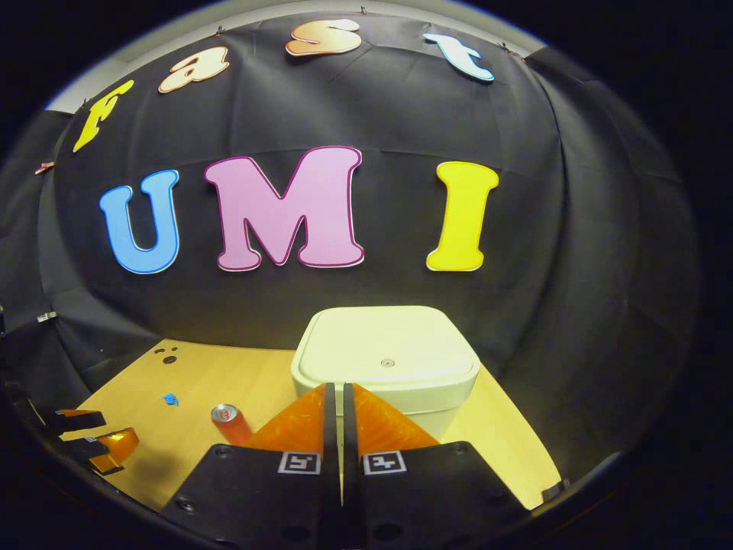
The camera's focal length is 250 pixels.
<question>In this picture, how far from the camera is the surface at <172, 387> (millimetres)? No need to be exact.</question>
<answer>444</answer>
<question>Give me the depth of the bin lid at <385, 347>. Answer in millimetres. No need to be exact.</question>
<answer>261</answer>
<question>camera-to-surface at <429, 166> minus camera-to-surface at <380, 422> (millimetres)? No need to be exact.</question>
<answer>373</answer>
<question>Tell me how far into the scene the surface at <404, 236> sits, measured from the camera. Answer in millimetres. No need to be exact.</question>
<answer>530</answer>
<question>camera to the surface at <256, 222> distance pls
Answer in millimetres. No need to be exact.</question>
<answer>486</answer>
